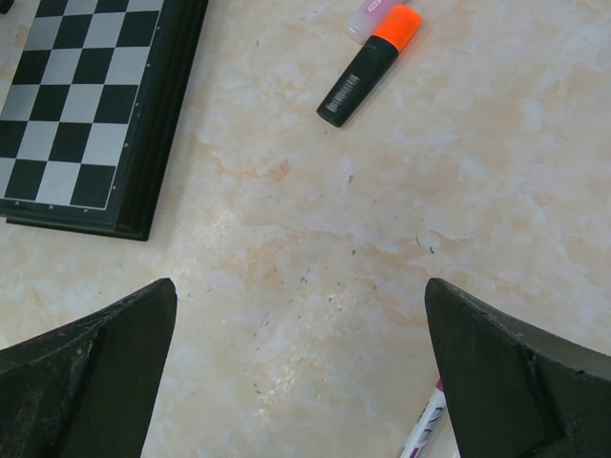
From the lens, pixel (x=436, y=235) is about 284 mm away.
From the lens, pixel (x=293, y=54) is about 352 mm away.
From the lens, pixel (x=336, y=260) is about 298 mm away.
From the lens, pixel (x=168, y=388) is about 308 mm away.
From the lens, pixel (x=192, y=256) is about 330 mm away.
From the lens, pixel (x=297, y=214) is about 315 mm away.
